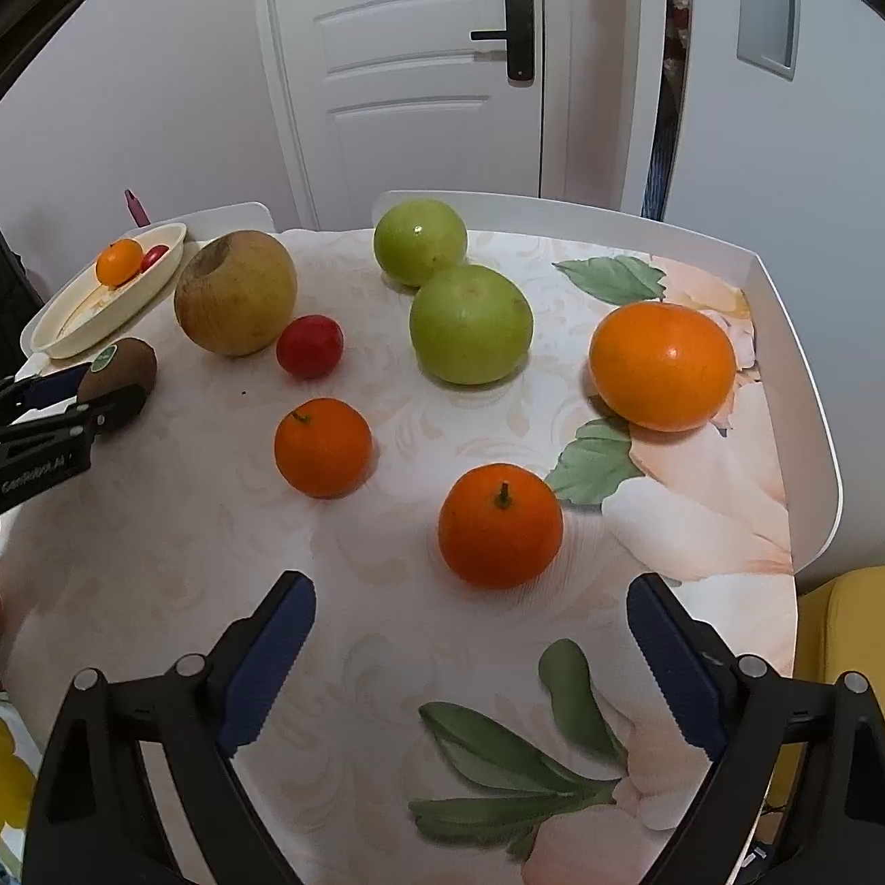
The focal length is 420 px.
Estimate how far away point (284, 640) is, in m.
0.084
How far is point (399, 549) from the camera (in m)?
0.138
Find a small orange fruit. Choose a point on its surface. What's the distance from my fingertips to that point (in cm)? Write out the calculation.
Where the fingertips would meet: pixel (471, 578), depth ≈ 12.9 cm
Small orange fruit: pixel (499, 527), depth ≈ 11.3 cm
Forward = object depth − fingertip depth = 11.3 − 12.9 = -1.6 cm
Right of the fingertips ≈ 0.7 cm
Down from the fingertips ≈ -1.9 cm
Distance = √(forward² + right² + down²) = √((-1.6)² + 0.7² + (-1.9)²) = 2.6 cm
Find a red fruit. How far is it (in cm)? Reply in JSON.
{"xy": [310, 345], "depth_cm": 17.3}
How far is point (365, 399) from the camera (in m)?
0.179
